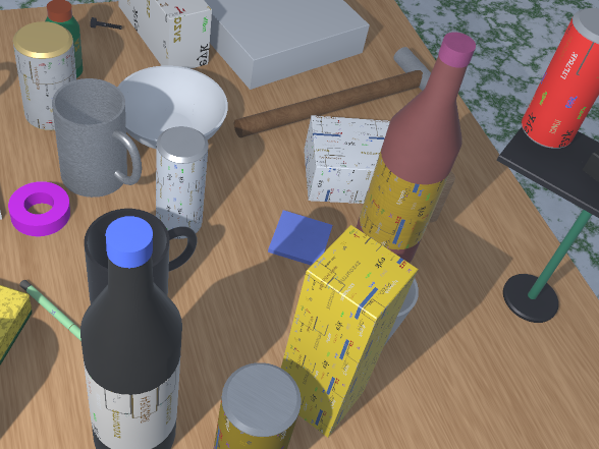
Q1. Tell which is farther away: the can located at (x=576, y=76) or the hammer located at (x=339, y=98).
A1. the hammer

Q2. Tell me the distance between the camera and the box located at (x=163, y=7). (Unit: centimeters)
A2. 99.6 cm

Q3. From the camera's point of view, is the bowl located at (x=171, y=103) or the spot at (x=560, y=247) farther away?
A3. the bowl located at (x=171, y=103)

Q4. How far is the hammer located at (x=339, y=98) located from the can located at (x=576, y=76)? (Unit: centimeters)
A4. 40.4 cm

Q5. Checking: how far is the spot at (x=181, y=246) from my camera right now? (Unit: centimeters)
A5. 87.6 cm

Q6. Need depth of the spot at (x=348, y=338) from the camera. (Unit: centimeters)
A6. 63.2 cm

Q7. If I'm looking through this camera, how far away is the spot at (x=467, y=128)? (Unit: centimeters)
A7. 107.6 cm

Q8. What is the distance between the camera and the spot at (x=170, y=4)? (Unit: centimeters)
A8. 100.2 cm

